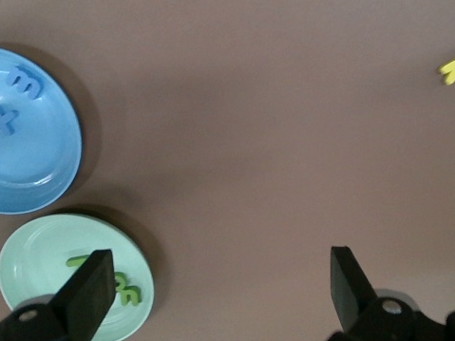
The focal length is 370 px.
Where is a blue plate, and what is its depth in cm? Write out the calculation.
Pixel: (10, 136)
Opposite edges: (11, 52), (11, 213)
Size in pixels = 213 - 52 = 161 px
Actual size ≈ 18.7 cm
Depth = focal length × actual size / size in pixels = 370 × 18.7 / 161 = 43.0 cm
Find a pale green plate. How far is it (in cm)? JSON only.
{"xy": [33, 270], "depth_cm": 47.4}
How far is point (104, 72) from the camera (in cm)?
41.0
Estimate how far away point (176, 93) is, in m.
0.413
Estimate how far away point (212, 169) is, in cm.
43.6
